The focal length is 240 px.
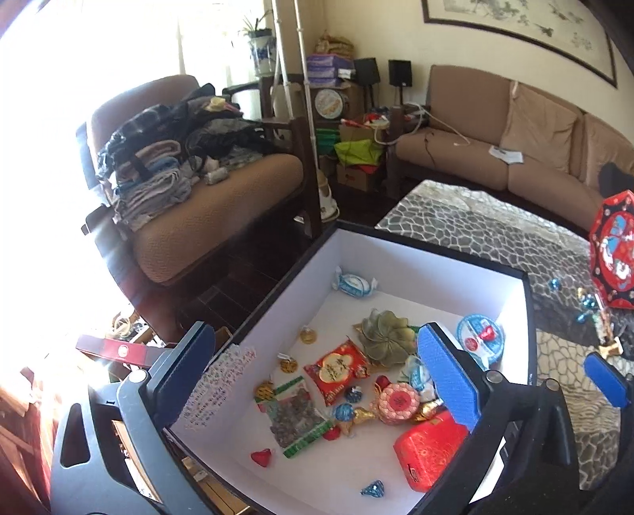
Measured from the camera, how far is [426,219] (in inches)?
21.04

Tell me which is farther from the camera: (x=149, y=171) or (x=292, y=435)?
(x=149, y=171)

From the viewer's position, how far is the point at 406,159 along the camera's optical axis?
3.760 ft

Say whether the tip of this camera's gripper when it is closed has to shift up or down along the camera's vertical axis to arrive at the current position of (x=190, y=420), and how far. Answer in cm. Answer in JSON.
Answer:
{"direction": "down", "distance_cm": 11.9}

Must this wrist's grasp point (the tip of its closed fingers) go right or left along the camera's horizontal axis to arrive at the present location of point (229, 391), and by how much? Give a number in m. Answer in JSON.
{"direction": "left", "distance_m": 0.088}

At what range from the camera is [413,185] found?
1.272 metres

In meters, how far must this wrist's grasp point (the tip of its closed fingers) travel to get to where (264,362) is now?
0.173

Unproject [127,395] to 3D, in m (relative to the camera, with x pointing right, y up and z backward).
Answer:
(-0.060, -0.045, -0.051)

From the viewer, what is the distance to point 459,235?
480 mm

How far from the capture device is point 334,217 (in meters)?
1.340

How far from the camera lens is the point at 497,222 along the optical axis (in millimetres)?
506

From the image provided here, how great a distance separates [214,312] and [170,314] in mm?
246

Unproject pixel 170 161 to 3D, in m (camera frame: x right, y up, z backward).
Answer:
(-0.445, 0.290, -0.620)

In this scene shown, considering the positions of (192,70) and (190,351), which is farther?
(192,70)

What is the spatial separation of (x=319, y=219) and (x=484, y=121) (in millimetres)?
1254

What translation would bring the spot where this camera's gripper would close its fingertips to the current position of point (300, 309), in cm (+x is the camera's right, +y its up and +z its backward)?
(-1.8, -3.5, -18.0)

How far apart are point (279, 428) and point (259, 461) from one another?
0.161 ft

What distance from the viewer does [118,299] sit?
814 mm

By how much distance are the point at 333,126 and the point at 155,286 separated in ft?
4.961

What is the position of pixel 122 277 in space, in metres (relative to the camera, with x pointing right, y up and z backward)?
(-0.500, -0.059, -0.488)

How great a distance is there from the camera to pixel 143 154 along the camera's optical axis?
545 mm

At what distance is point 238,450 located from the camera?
20.6 cm

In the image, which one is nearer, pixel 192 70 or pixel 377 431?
pixel 377 431

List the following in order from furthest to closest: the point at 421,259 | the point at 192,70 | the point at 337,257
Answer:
the point at 192,70, the point at 337,257, the point at 421,259

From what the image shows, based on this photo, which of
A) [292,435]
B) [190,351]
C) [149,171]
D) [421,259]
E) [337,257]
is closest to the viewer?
[190,351]

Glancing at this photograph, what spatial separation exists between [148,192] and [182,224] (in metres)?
0.154

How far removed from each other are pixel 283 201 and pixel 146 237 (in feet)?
1.711
